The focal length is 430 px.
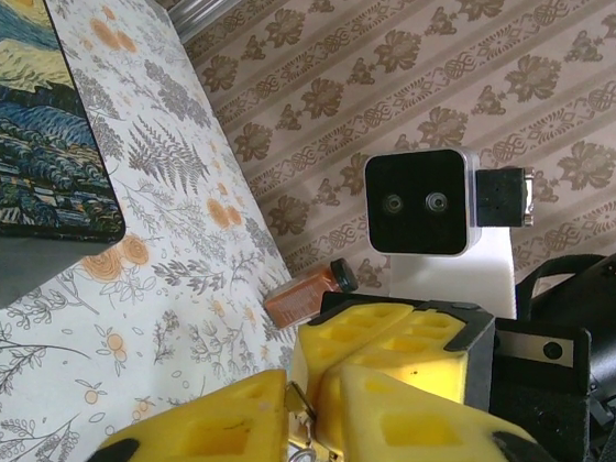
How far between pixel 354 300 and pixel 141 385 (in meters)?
0.196

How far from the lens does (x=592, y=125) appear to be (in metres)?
0.571

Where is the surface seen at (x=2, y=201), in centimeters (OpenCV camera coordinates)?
(-11.6, -1.1, 16.0)

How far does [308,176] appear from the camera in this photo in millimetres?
691

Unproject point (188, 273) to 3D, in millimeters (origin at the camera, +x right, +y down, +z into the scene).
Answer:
(-113, 40, 404)

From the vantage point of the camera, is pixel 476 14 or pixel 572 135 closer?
pixel 572 135

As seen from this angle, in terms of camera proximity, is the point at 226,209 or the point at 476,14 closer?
the point at 226,209

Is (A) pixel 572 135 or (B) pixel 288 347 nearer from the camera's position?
(B) pixel 288 347

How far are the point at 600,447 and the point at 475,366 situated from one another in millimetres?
162

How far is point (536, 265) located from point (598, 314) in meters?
0.426

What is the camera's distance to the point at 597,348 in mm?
194

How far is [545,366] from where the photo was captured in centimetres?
15.1

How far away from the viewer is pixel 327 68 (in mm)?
687

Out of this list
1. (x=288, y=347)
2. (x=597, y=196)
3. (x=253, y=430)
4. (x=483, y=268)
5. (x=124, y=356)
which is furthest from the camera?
(x=597, y=196)

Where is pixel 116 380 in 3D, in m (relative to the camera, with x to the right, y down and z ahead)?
(-0.123, 0.096, 0.273)

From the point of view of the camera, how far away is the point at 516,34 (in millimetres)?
602

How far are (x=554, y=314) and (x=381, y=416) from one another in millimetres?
179

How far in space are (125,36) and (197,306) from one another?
1.193 feet

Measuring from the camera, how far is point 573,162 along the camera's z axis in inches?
22.71

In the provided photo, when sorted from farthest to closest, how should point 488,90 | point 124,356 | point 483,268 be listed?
point 488,90 → point 124,356 → point 483,268

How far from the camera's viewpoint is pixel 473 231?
0.166 m

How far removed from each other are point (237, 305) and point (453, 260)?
1.026 ft

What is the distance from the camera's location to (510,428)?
0.066m
